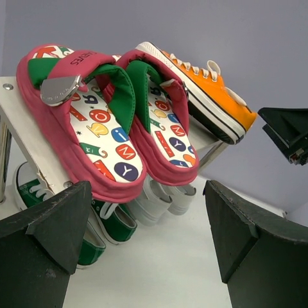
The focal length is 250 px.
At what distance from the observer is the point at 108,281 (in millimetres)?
545

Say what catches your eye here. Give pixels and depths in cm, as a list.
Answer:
- pink-red flip-flops (111, 121): 30.0 cm

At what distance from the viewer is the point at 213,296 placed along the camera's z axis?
640 mm

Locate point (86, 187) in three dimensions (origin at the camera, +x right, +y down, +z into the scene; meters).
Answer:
(-0.038, 0.019, 0.143)

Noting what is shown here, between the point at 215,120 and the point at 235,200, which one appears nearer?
the point at 235,200

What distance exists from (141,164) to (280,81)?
0.57 metres

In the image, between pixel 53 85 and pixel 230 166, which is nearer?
pixel 53 85

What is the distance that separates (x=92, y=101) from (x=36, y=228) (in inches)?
9.96

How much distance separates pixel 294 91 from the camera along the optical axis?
0.68 meters

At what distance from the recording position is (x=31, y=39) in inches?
25.56

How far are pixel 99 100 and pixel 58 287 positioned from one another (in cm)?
25.5

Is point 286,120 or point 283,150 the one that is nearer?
point 286,120

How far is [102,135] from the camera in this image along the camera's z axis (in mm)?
279

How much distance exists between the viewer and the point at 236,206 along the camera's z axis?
0.321 feet

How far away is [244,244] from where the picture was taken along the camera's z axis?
0.09 metres

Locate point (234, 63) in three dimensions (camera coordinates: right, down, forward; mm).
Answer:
(208, -235, 647)

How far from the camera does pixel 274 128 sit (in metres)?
0.38

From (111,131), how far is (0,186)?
0.965 ft
